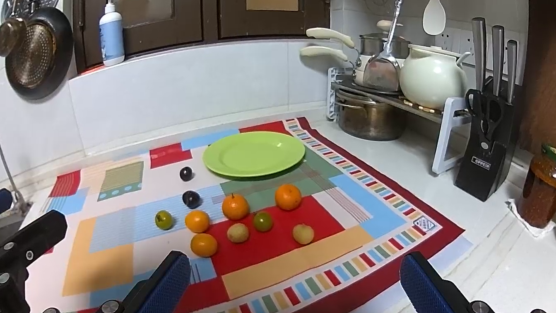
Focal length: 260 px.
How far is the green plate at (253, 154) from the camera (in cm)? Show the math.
Actual span ≈ 22.0 cm
Edges: (203, 154), (304, 154)
Span in pixels = 304 - 203 = 101 px
Distance from the camera = focal length * actual span / span in pixels = 260 * 22.0 / 101 = 56.6 cm
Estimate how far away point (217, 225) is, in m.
0.362
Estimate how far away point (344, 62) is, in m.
0.730
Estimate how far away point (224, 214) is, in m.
0.366
